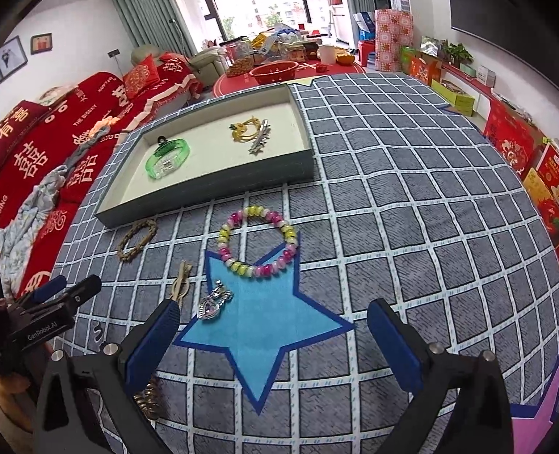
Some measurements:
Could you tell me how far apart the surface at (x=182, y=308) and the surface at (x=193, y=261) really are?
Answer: About 4.4 cm
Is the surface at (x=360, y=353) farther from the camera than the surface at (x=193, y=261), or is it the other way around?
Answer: The surface at (x=193, y=261)
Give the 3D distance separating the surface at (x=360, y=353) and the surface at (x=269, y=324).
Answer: About 6.7 cm
